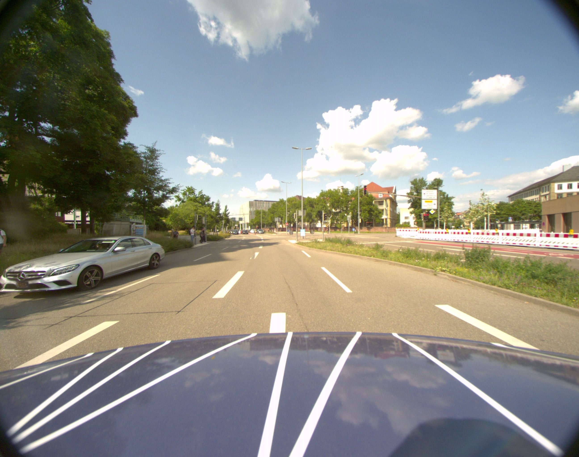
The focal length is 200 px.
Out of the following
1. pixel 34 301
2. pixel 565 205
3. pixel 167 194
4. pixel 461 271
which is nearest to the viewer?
pixel 34 301

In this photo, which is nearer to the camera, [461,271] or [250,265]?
[461,271]

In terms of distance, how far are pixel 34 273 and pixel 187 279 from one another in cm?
351

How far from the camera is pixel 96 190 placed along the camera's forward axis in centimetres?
1455

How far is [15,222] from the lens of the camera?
15627mm

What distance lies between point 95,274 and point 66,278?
1.82 feet

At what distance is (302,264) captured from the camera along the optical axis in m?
9.08

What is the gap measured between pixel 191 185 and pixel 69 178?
58.4 meters

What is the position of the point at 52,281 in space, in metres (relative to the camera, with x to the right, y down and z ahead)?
(-5.96, 1.28, 5.09)

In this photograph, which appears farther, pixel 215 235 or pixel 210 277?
pixel 215 235

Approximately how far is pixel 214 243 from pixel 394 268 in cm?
2165

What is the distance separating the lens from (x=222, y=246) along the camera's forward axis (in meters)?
20.2

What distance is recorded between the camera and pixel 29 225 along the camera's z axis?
1946 cm

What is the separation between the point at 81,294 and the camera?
5362 millimetres

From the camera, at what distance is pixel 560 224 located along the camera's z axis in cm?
2282

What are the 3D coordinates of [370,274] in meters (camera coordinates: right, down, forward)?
(2.68, 1.49, 6.86)

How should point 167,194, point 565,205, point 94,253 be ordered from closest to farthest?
point 94,253
point 167,194
point 565,205

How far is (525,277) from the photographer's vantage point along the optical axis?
5.28m

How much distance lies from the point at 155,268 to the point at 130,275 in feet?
4.56

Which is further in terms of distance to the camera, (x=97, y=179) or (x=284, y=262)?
(x=97, y=179)

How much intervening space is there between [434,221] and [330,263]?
280 feet

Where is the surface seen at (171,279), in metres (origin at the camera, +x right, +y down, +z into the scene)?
(-4.28, 1.73, 7.30)

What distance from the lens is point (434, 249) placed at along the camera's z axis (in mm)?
14409
